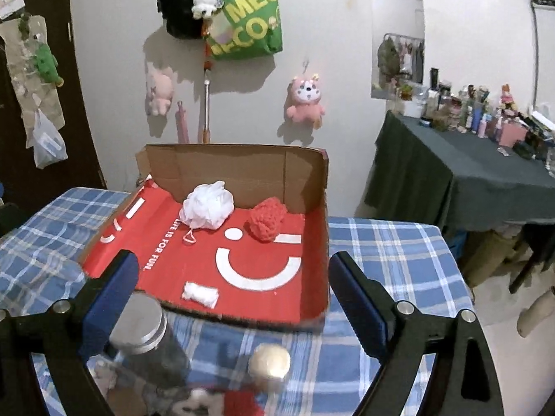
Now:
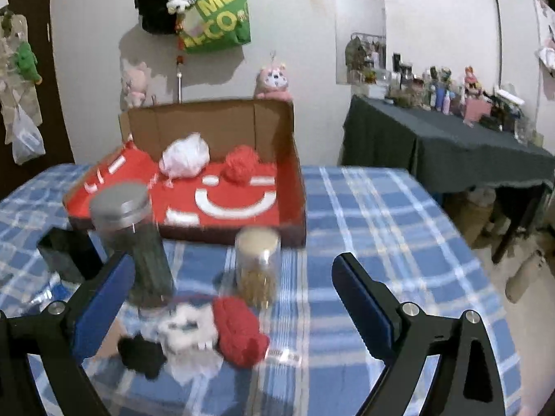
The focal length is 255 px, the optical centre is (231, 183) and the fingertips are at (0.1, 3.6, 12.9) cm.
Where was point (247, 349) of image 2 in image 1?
out of view
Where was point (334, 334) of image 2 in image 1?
out of view
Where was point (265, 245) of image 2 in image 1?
[277, 363]
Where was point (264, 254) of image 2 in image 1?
[275, 372]
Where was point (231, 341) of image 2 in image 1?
out of view
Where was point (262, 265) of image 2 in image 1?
[272, 379]
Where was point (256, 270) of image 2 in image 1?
[266, 382]
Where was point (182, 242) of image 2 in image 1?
[200, 320]
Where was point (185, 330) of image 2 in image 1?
[197, 414]
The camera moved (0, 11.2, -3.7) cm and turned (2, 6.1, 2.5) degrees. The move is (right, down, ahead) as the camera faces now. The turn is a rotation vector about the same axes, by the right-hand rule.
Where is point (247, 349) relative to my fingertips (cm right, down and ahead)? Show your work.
Match in image 1: out of view, so can't triangulate
Depth ≈ 17.1 cm
Right of the camera ≈ 1.3 cm
Down from the camera ≈ 13.2 cm
From the fingertips = (right, down, depth) - fingertips = (1.3, 13.2, 17.1) - (0.1, 3.6, 12.9) = (1.2, 9.6, 4.2) cm
Between the fingers? no
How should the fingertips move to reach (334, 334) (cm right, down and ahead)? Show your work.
Match in image 1: out of view, so can't triangulate
Depth ≈ 19.1 cm
Right of the camera ≈ 9.5 cm
Down from the camera ≈ 14.0 cm
From the fingertips = (right, down, depth) - fingertips = (9.5, 14.0, 19.1) - (0.1, 3.6, 12.9) = (9.4, 10.4, 6.2) cm
Between the fingers? no
